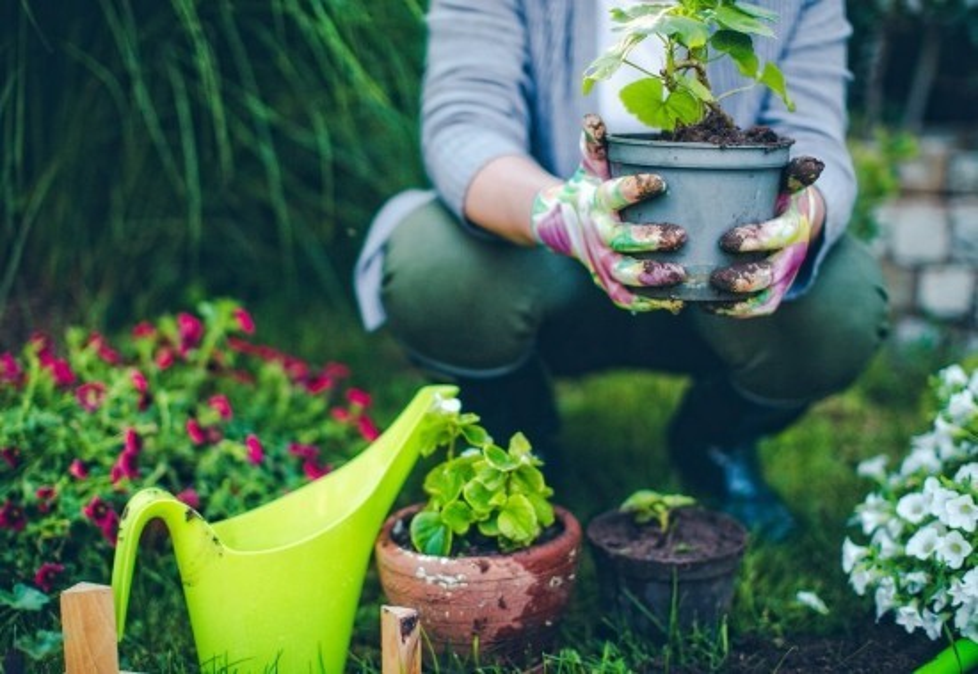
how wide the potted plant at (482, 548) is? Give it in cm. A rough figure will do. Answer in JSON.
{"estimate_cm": 19}
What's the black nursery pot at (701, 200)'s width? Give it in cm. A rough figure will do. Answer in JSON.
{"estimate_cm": 14}
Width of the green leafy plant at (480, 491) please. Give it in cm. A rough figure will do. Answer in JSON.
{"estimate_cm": 13}
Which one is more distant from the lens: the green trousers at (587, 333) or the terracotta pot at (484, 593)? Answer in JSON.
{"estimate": "green trousers"}
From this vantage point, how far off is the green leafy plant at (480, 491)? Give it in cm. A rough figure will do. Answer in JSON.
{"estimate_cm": 162}
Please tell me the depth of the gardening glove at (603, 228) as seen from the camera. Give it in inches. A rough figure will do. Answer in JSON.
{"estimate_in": 61}
